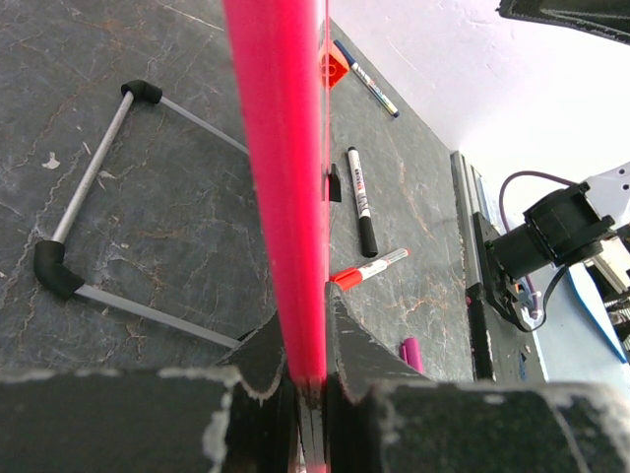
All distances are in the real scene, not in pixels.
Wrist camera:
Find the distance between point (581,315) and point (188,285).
Approx. 85.2 cm

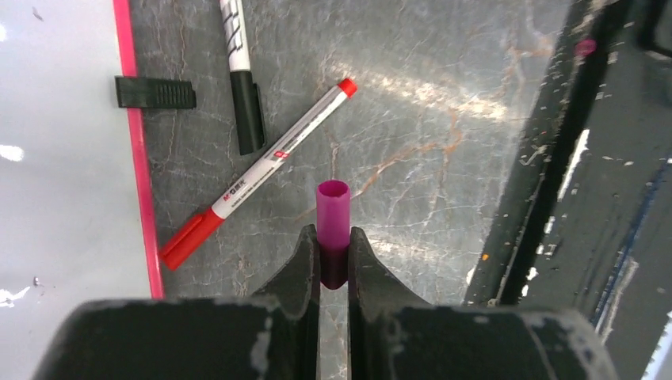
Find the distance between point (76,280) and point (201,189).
Approx. 6.9 cm

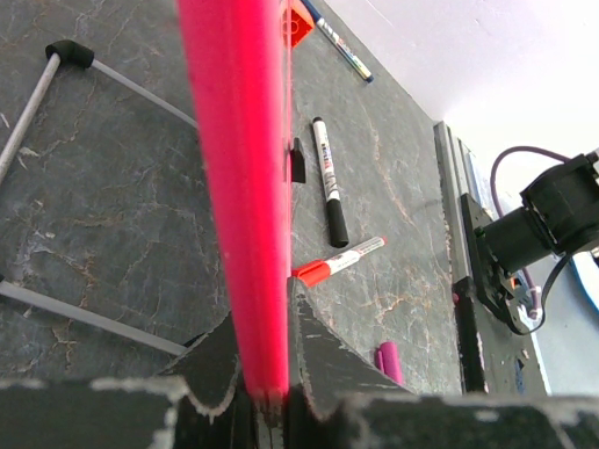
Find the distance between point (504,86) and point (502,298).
Approx. 40.0 cm

